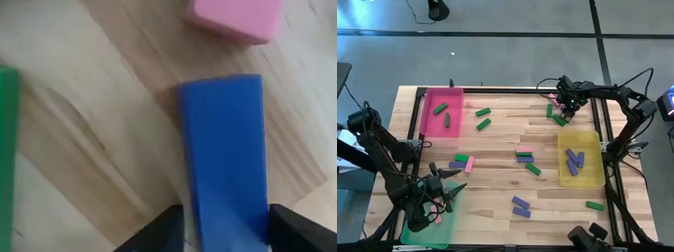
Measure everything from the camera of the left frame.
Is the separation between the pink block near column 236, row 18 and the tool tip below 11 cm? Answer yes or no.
Yes.

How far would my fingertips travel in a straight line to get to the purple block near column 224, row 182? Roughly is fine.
Estimated at 2 cm.

